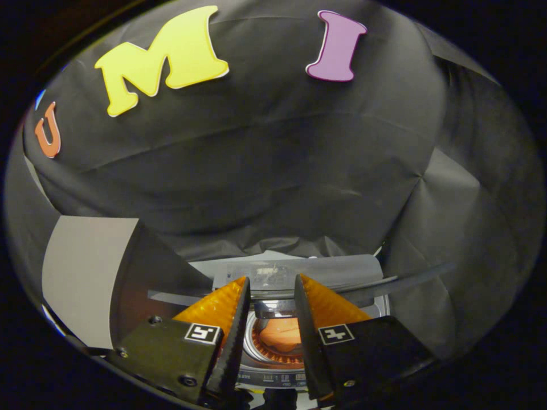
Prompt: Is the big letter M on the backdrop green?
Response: No, it's yellow.

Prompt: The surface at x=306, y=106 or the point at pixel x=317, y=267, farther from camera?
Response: surface at x=306, y=106

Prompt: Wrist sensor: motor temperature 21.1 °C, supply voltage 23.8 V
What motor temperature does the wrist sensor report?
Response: The wrist sensor reports a motor temperature of 21.1 °C.

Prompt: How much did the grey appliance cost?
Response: Can't tell from the photo.

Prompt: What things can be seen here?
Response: There are colourful letters on a dark cloth backdrop, a grey box-like shape, a grey appliance with a round opening, and two gripper fingers.

